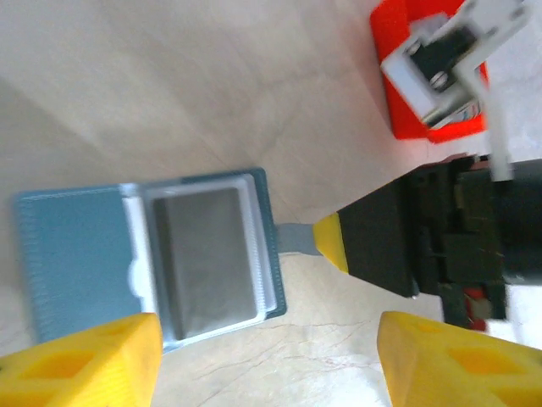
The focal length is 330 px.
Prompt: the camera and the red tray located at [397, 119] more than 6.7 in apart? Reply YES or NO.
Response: YES

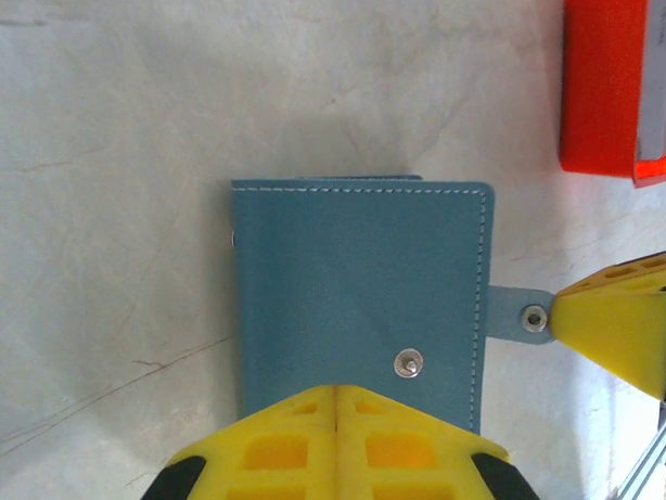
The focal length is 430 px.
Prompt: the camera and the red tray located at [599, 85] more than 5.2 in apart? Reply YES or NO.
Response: YES

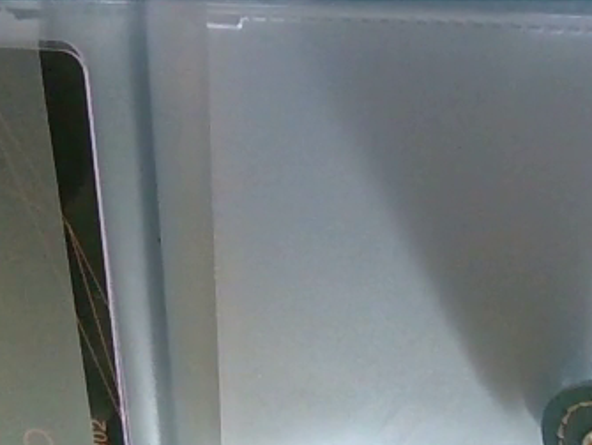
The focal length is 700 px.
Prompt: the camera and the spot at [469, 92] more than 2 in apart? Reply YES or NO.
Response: YES

